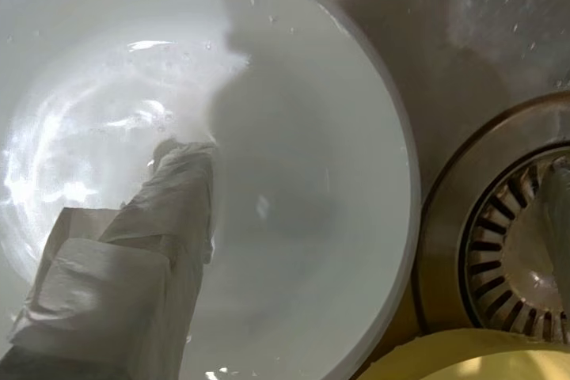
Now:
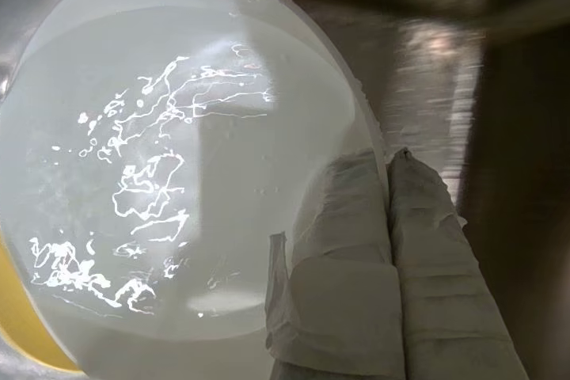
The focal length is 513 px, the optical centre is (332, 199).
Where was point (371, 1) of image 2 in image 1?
out of view
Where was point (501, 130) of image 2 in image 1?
out of view
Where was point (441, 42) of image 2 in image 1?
out of view
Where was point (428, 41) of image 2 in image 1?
out of view
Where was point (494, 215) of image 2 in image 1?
out of view
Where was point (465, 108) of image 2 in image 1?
out of view
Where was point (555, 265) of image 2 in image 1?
out of view
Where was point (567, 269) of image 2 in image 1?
out of view
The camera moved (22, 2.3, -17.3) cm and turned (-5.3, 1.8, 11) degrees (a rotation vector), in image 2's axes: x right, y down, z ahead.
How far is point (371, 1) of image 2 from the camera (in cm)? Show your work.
Match in image 1: out of view, so can't triangulate
Depth by eye: about 35.4 cm
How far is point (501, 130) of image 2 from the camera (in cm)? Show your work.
Match in image 1: out of view, so can't triangulate
Depth by eye: about 32.7 cm
